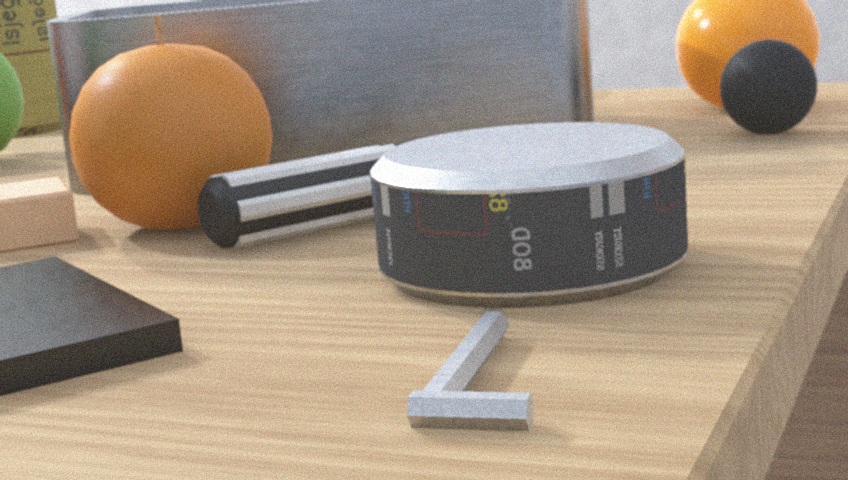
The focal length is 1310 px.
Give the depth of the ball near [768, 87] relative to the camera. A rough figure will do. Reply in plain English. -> The camera is separated from the ball near [768, 87] by 53 centimeters.
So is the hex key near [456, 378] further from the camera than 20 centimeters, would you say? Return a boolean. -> true
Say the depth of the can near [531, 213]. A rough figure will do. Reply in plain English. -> The can near [531, 213] is at a depth of 32 centimeters.
